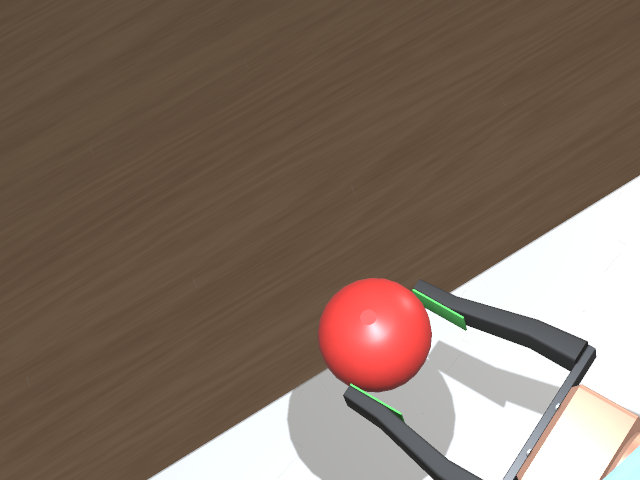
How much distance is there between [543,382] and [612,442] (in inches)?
13.38

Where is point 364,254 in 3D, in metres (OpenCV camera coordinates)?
(0.054, 0.018, 2.673)

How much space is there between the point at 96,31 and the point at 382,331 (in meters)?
1.54

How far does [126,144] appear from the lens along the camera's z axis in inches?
108.41

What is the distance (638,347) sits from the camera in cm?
170.7

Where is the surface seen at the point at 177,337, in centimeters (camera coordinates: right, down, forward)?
(-16.8, 11.5, 261.1)

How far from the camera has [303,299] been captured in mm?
2639

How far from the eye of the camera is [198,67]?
2.82m

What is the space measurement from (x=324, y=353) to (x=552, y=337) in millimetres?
143

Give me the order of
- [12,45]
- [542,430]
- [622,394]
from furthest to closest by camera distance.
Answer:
[12,45] → [622,394] → [542,430]

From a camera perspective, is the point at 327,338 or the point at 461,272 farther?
the point at 461,272

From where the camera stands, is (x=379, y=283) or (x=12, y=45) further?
(x=12, y=45)

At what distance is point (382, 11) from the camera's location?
2.87 metres

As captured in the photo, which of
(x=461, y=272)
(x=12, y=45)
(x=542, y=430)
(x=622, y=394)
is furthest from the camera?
(x=12, y=45)

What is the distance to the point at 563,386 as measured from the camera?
1374 mm

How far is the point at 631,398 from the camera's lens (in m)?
1.68

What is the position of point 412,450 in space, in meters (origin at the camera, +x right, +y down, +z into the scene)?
(0.057, 0.130, 1.368)

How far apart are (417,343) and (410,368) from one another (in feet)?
0.06

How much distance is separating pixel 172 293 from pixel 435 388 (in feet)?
3.25

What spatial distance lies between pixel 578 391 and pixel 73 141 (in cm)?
148.1

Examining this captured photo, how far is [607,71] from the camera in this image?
9.247 ft

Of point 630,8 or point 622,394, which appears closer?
point 622,394

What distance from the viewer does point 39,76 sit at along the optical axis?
2807 millimetres
